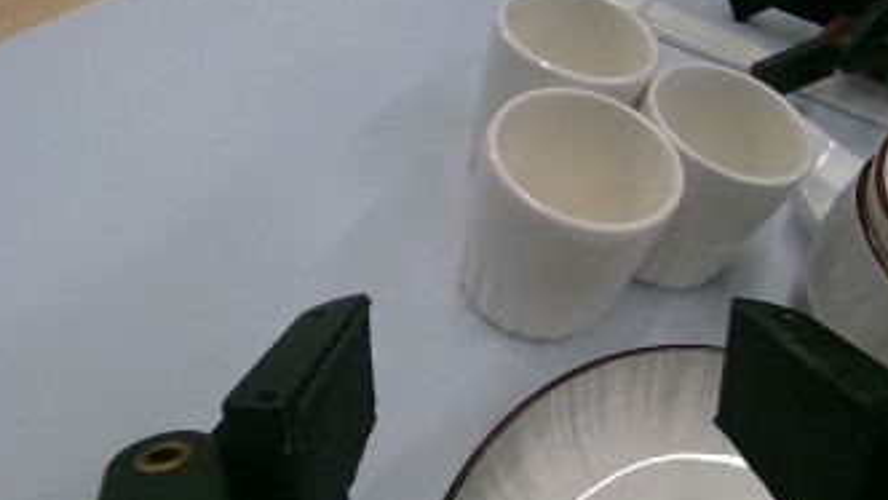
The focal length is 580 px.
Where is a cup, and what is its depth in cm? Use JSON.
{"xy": [579, 175], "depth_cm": 21.3}
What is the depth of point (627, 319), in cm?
23.0
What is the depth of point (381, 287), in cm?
21.5
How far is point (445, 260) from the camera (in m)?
0.228
